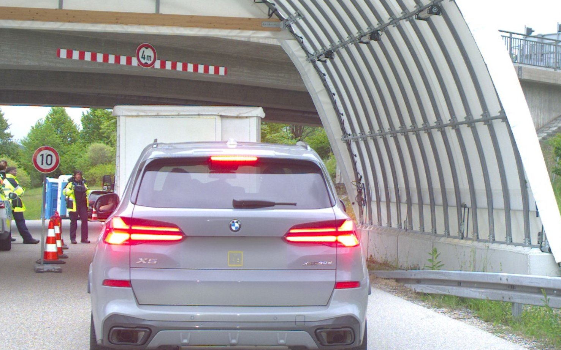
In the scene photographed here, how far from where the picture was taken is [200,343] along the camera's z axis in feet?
27.9

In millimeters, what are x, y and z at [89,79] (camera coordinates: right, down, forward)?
(-6398, -3192, 43918)

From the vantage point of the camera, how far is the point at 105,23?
84.7 ft

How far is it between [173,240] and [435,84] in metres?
12.5

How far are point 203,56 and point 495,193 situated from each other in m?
22.2

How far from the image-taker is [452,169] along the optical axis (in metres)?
21.1

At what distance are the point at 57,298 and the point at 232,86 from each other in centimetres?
3203

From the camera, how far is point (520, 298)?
44.6 ft

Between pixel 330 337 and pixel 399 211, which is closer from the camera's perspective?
pixel 330 337

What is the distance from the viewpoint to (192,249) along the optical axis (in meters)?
8.59

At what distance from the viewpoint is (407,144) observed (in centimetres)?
2328

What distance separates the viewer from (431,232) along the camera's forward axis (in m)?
22.6

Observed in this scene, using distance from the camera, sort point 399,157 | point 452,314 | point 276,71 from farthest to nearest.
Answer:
point 276,71 → point 399,157 → point 452,314

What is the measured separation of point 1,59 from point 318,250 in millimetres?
29188

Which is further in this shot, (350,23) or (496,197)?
(350,23)

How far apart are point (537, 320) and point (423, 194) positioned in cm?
954

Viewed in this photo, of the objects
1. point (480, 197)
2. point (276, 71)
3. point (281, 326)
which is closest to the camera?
point (281, 326)

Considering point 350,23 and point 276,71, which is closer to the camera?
point 350,23

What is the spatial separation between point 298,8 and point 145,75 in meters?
20.2

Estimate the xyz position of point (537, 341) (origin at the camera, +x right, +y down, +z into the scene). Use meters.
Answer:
(2.47, 1.58, 12.42)

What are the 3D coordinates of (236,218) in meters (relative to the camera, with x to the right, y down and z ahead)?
(-0.29, 0.28, 8.53)

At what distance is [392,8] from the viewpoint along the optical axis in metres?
20.7

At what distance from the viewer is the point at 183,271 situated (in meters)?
8.54
